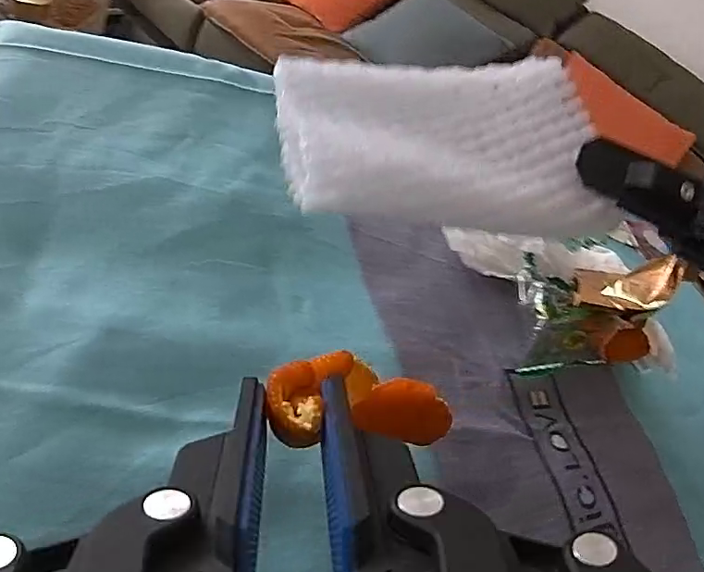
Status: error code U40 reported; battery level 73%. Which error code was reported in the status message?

Error code U40

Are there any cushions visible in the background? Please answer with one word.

Yes

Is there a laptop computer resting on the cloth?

No, there is no laptop computer on the cloth.

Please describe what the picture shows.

A black gripper is positioned around an orange peel on a teal and grey cloth, while another black gripper holds a white foam net near some wrappers, with a sofa and cushions in the background.

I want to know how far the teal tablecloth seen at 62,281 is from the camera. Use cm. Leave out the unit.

18.9

